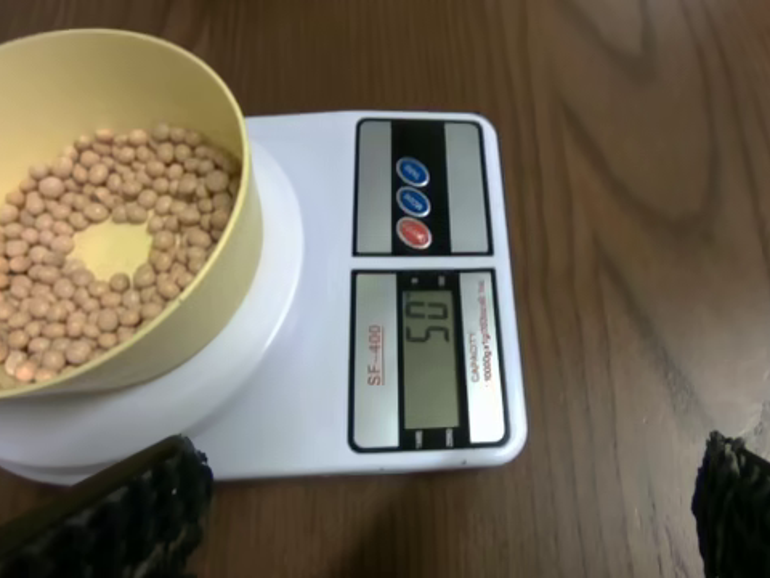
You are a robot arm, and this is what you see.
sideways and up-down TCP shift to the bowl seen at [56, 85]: 13.8 cm left, 5.7 cm up.
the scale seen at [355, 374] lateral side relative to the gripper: Left.
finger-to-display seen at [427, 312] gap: 10.7 cm.
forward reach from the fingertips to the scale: 8.3 cm.
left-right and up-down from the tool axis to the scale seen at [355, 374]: 3.6 cm left, 3.7 cm down.
